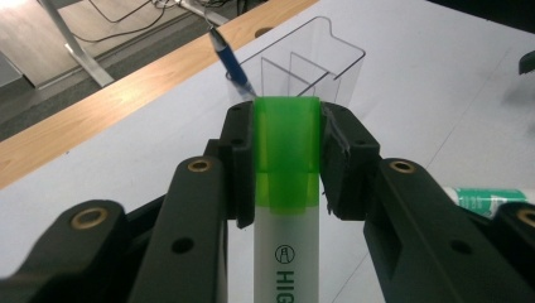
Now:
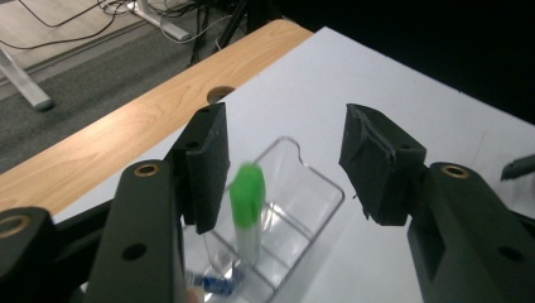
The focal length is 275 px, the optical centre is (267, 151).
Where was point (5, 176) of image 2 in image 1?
[113, 85]
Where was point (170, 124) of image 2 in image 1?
hidden
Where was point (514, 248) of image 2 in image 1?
on the gripper
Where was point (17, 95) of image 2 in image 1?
[89, 79]
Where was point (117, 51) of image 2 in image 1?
[168, 39]
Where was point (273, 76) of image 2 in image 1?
[310, 15]
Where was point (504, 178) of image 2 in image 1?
[518, 70]
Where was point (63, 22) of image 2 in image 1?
[122, 17]
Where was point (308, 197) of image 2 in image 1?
[339, 73]
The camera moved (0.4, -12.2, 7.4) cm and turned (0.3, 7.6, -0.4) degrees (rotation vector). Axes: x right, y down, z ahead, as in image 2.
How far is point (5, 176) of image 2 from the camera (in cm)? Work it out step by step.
Match in image 1: (113, 85)
Lens distortion: small
With the camera's turn undone = (113, 85) rotated by (-0.3, -7.6, 0.4) degrees = (62, 79)
Shift in y = 79 - 176 = -97 px
Pixels from centre = 79 - 151 = -72 px
Depth = (focal length * move down - pixels from centre * move ahead) / shift = (275 * (-12.2) - (-72) * 7.4) / (-97) = (-3355 - (-532.8)) / (-97) = -2822.2 / (-97) = 29.1 cm
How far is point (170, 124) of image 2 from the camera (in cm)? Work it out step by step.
Match in image 1: hidden, so can't triangulate
Depth by eye: about 35.4 cm
